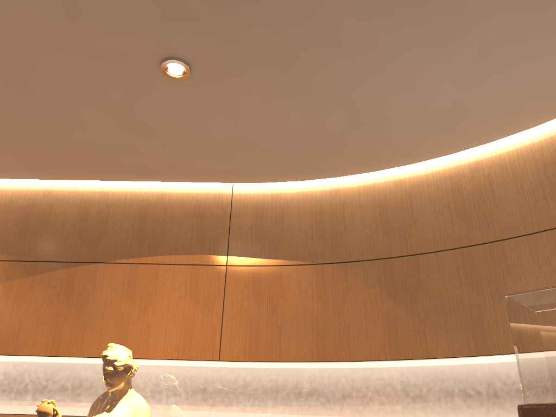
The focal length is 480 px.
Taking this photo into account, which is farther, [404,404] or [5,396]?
[5,396]

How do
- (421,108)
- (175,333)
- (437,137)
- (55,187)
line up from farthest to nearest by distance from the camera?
(55,187)
(175,333)
(437,137)
(421,108)

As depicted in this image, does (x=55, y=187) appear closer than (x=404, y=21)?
No

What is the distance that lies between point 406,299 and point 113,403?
206 cm

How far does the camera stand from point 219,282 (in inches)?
151

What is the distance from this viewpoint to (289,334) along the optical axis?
11.9 ft

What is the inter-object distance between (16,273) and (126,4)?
2519 millimetres

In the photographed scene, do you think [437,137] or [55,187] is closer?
[437,137]

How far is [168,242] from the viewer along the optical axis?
13.1ft

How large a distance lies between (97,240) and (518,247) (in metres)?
3.21

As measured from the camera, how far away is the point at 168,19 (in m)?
2.55

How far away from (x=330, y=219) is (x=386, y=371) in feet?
4.13

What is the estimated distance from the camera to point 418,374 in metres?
3.22

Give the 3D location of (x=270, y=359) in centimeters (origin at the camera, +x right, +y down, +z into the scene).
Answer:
(-6, 111, 356)

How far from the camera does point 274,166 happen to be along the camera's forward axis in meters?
3.86

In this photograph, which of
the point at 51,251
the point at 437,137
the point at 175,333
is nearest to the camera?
the point at 437,137

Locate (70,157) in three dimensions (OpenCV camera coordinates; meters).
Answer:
(-1.65, -0.40, 3.83)

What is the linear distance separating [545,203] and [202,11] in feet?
8.08

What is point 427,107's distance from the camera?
3141mm

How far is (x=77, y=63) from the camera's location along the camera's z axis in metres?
2.87

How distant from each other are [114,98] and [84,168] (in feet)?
3.43

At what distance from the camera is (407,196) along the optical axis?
379 cm

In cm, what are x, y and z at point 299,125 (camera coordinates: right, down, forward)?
(15, -58, 336)
